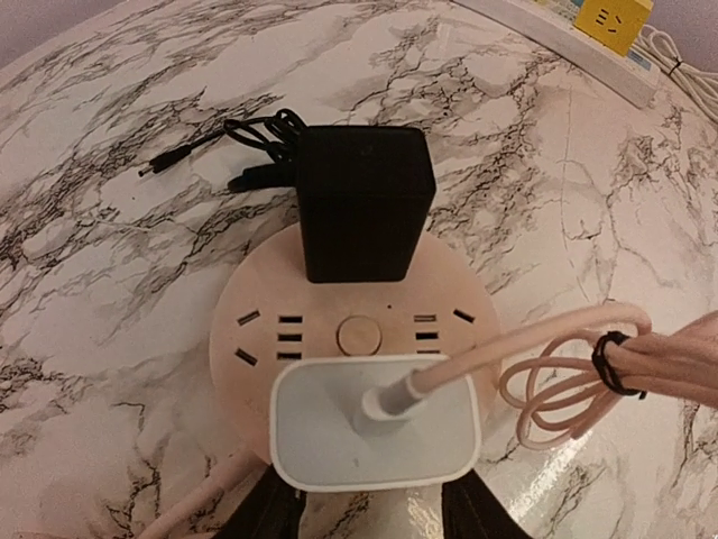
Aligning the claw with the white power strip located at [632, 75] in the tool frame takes 24 centimetres right and 15 centimetres up.
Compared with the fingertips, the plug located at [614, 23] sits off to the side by 23 centimetres right.
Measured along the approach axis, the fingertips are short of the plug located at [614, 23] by 26 centimetres.
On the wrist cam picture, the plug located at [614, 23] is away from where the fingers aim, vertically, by 20 centimetres up.
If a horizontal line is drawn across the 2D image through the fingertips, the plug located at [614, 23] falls above it.
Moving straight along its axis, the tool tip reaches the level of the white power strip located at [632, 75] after 25 centimetres.
